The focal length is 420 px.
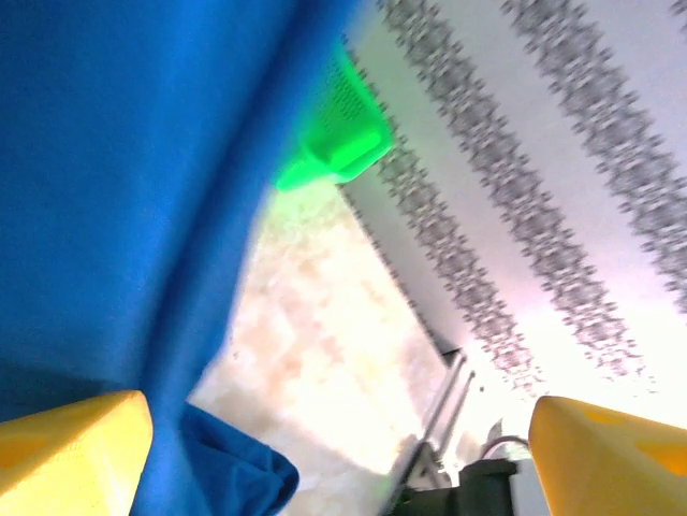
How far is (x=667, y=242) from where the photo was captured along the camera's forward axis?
1.726 ft

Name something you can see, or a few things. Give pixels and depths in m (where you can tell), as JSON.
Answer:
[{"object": "green basket", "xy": [338, 134], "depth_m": 0.661}, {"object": "shirt", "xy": [118, 215]}]

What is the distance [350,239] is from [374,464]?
0.299 metres

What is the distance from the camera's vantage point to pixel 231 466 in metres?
0.318

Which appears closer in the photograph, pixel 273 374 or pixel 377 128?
pixel 273 374

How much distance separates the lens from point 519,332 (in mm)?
654

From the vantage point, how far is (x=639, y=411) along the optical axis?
1.974 feet

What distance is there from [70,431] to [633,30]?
2.080 feet

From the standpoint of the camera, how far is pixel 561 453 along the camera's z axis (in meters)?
0.083

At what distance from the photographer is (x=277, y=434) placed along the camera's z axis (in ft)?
1.265

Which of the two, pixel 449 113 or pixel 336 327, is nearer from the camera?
pixel 336 327

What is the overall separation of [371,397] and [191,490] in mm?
254

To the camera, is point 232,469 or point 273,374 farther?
point 273,374

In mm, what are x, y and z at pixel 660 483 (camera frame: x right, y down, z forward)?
(47, 32, 60)

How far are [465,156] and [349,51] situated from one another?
0.796 ft

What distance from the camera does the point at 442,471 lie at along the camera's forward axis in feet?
1.738

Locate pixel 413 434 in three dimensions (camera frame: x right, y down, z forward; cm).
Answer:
(9.7, 21.7, 52.8)

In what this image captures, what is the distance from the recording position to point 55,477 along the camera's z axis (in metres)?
0.065
